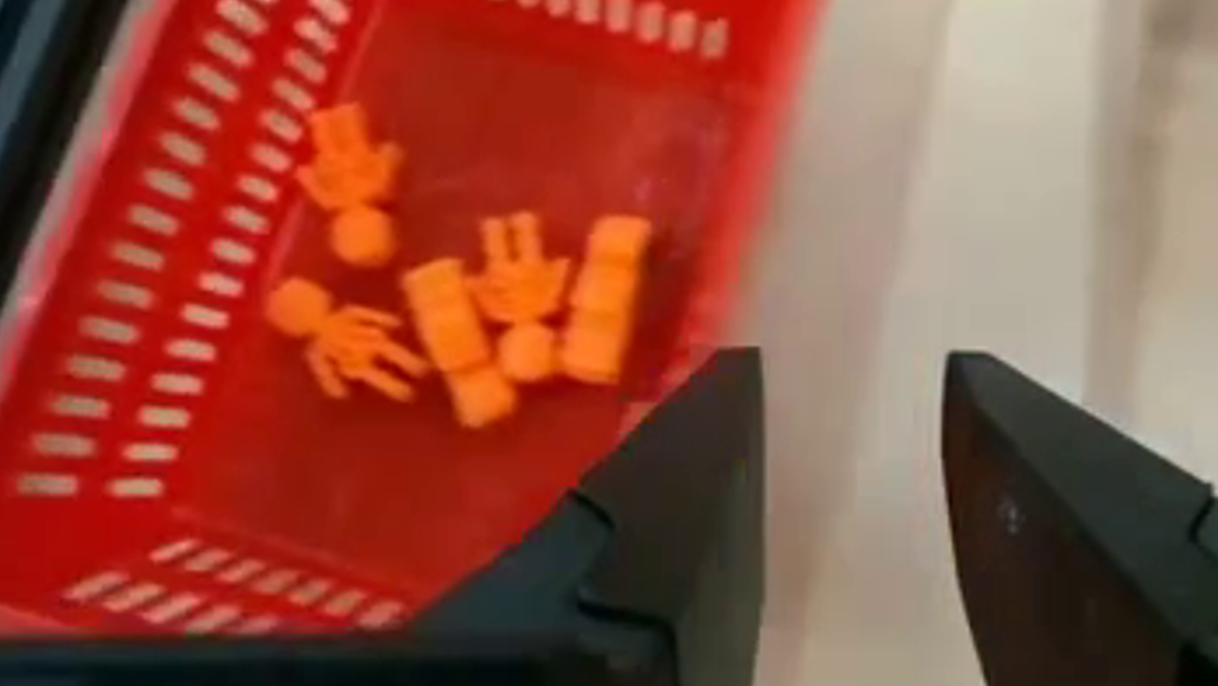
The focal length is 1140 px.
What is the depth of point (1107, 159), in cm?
25.4
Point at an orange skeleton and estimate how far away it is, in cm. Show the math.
Location: (351, 351)
Edge pixels: (304, 280), (393, 397)
Size in pixels = sqrt((393 - 304)^2 + (397 - 280)^2) = 147 px
True size ≈ 3.0 cm
Distance from the camera = focal length * true size / size in pixels = 1140 * 3.0 / 147 = 23.3 cm
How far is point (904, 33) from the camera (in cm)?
26.0
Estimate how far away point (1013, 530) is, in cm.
8.5
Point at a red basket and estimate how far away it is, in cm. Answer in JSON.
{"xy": [554, 12], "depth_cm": 25.0}
